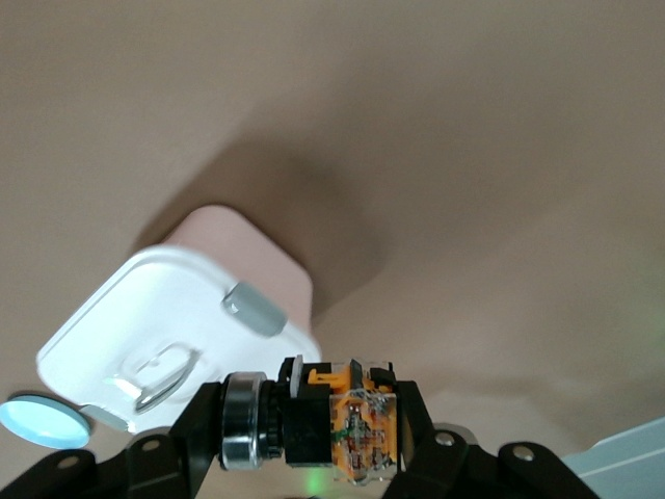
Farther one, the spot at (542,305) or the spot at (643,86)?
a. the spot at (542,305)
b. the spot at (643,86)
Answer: a. the spot at (542,305)
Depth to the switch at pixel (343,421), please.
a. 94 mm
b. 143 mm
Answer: b. 143 mm
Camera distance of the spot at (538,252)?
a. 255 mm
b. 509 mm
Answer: b. 509 mm
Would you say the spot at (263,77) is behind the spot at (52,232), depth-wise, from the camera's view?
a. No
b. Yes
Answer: a. No
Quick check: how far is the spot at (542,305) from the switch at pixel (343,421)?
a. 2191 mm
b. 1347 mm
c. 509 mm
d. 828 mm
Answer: c. 509 mm
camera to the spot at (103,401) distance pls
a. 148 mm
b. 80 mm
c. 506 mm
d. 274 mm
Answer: c. 506 mm
